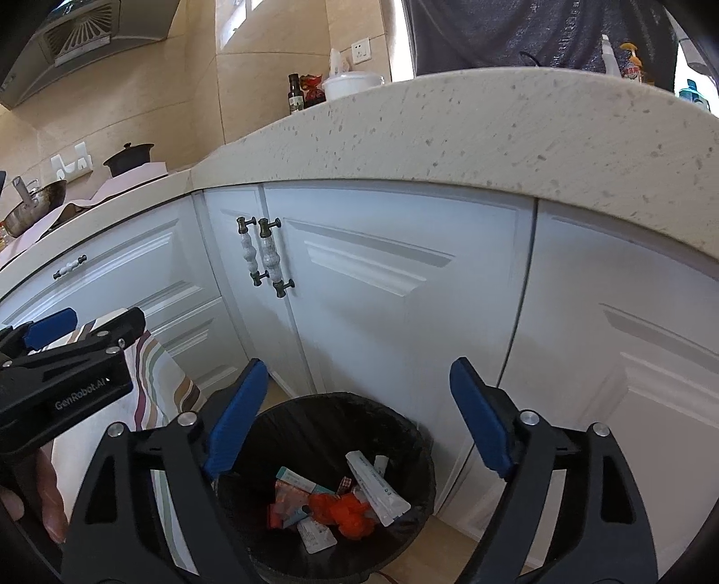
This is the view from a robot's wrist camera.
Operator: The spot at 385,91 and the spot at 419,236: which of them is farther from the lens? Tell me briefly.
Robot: The spot at 419,236 is farther.
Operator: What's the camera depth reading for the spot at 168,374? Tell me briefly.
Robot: The spot at 168,374 sits about 39.8 centimeters away.
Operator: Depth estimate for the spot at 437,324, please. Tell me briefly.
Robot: Looks like 22.3 centimeters.
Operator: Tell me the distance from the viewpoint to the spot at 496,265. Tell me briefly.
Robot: 16.1 centimeters.
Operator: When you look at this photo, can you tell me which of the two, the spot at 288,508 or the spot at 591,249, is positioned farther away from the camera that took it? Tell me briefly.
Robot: I think the spot at 288,508.
